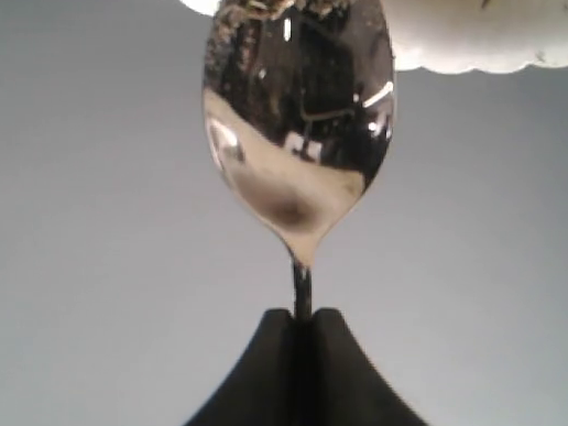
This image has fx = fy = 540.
Input: Q: distance between the spot at pixel (415, 105) and the spot at pixel (561, 186)? Use cm. Leave out the unit.
Output: 20.4
Input: Tell me the distance between the spot at pixel (48, 215) and the spot at pixel (97, 76). Use cm. Leave out the unit.
Output: 15.1
Input: How far apart, point to point, are the spot at pixel (526, 297) and the spot at pixel (564, 395)? Use cm. Leave out the unit.
Output: 12.8
